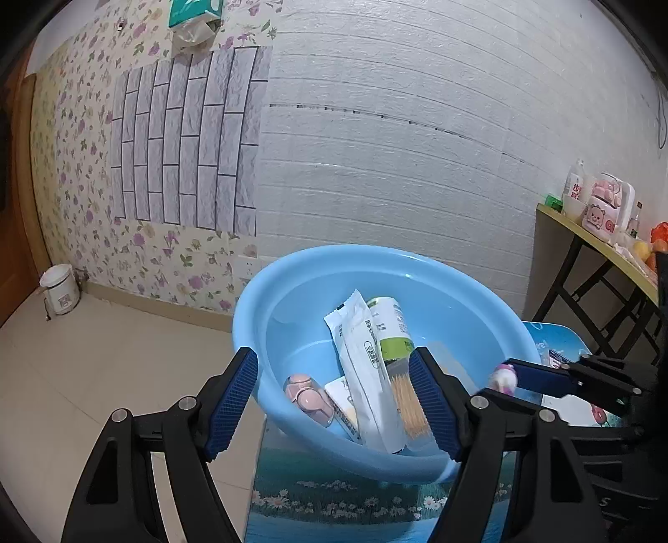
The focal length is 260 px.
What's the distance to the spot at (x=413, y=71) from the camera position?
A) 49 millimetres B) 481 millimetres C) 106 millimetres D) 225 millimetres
B)
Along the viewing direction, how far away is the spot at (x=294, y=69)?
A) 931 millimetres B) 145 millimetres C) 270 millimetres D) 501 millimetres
D)
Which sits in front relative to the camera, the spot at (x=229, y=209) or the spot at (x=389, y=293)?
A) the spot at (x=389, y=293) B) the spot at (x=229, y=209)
A)
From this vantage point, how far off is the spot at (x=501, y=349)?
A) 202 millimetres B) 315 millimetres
A)
